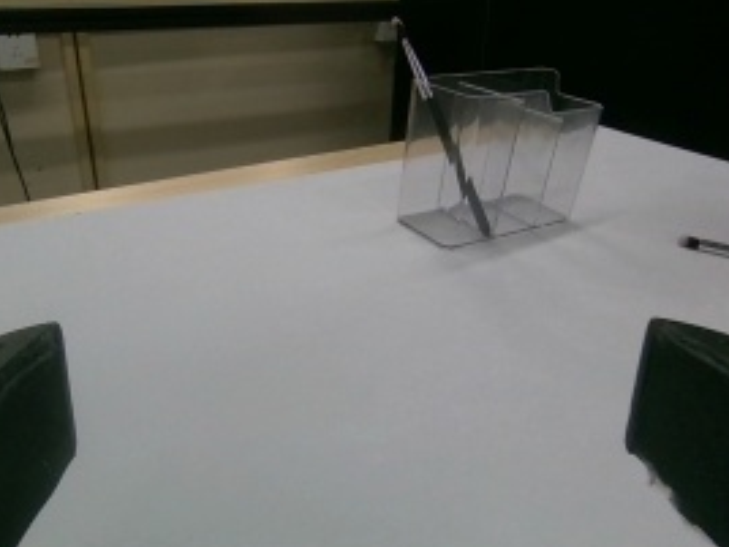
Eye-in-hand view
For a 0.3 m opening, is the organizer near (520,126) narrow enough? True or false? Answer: True
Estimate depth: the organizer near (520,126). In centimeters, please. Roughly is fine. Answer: About 37 cm
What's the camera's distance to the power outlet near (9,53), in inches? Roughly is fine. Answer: About 50 in
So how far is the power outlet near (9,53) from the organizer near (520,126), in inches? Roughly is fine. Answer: About 50 in
